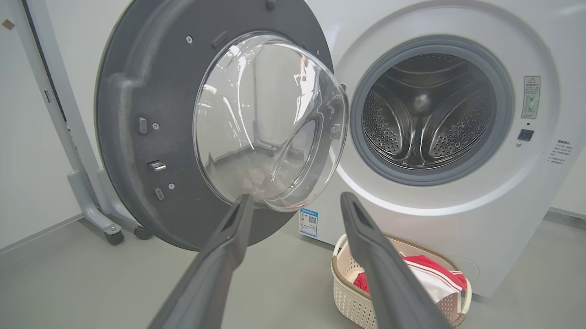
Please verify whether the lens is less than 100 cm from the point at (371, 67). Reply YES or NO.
YES
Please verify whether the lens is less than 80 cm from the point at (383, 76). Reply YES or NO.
YES
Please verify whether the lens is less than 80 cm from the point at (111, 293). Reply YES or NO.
YES
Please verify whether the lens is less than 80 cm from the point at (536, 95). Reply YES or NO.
YES
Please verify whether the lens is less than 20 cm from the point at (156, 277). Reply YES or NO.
NO
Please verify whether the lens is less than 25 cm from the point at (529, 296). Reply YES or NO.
NO
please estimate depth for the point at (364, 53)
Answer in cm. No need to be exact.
50 cm
